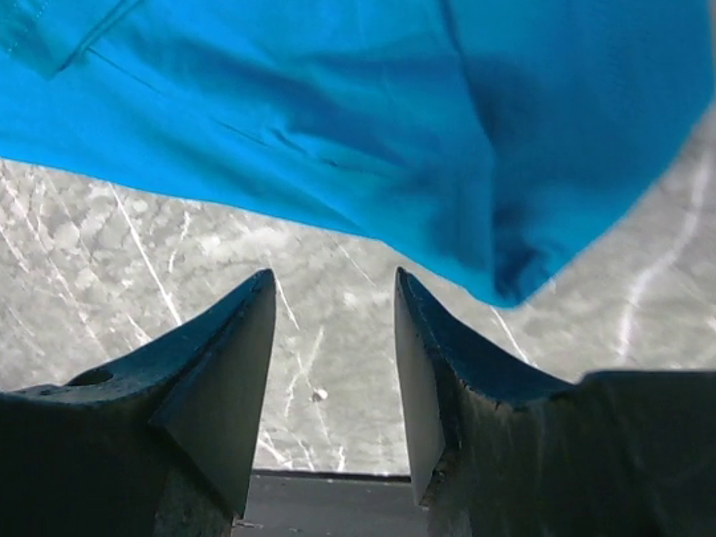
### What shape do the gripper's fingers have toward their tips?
They taper to narrow, wedge-like tips.

### Lateral shift needed to align the end effector with the shirt near (316, 35), in centimetres?
0.6 cm to the left.

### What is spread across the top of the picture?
Blue fabric

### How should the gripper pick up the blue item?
Pinch a fold or edge, then lift gently.

